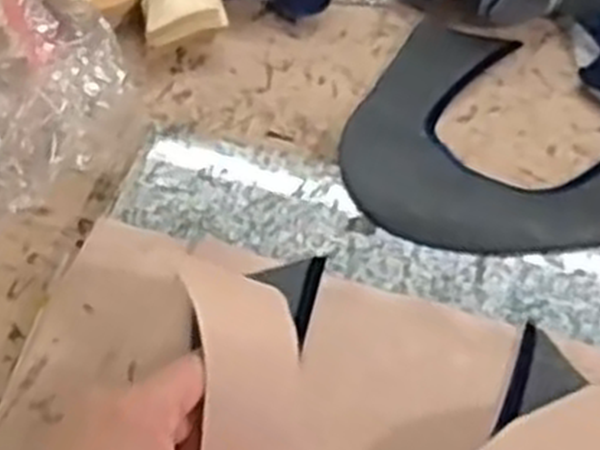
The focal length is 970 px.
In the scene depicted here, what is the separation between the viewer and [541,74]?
689 millimetres

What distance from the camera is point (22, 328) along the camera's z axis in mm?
519

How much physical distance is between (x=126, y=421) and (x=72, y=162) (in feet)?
0.687

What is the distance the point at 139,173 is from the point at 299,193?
9.6cm

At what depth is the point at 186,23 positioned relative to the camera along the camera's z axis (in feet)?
2.139

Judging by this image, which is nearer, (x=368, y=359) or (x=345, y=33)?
(x=368, y=359)

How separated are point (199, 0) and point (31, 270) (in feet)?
0.763

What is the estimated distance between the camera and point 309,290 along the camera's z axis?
52.7 centimetres

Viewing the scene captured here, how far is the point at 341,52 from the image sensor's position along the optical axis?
2.259 ft

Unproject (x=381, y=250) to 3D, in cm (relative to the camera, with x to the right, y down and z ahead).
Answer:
(4.5, 1.3, 55.8)

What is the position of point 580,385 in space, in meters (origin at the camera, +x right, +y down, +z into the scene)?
(0.139, 0.079, 0.511)

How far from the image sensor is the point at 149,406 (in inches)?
15.72

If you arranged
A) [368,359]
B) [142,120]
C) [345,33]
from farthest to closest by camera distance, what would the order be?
[345,33]
[142,120]
[368,359]

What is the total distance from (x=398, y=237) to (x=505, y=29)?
232 millimetres

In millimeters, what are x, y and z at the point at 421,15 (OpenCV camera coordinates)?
(90, -157, 720)

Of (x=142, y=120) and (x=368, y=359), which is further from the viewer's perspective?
(x=142, y=120)

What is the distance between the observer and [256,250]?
547mm

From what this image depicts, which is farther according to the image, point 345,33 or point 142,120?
point 345,33

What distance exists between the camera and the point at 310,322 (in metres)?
0.515

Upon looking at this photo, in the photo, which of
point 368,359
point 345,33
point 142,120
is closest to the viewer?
point 368,359

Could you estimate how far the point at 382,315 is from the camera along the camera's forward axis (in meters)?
0.529

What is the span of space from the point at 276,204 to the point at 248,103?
0.105 meters

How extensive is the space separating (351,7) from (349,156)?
16.5 cm
